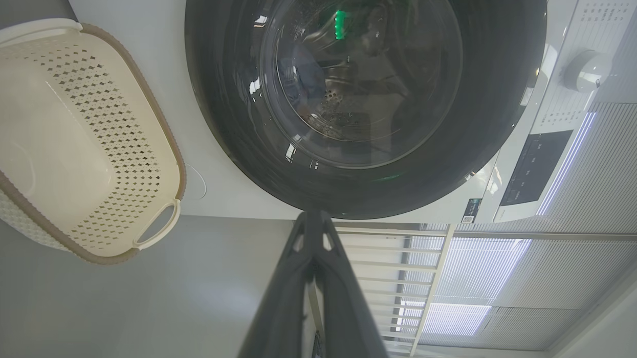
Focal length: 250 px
Query: How far into the scene is the spot at pixel (x=250, y=72), counting from the camera? No need to be exact. Say it as you would aloud.
Result: thirty-six centimetres
Query: Of the spot at pixel (x=108, y=48) and the spot at pixel (x=60, y=280), which sits deeper in the scene?
Result: the spot at pixel (x=60, y=280)
Query: is the spot at pixel (x=107, y=248) closer than 70 centimetres to the camera
Result: yes
Query: How far away from the viewer does the spot at pixel (x=181, y=37) sit? No need to be exact. Say it as you would aloud.
Result: thirty-six centimetres
Query: Tell me how far into the scene the spot at pixel (x=67, y=293) sits, measured from the camera. No need to be exact. Say it as you would aloud.
Result: thirty-eight centimetres
Query: what is distance of the spot at pixel (x=80, y=60) to the camera
No need to be exact. Say it as you would aloud.
Result: thirty-two centimetres
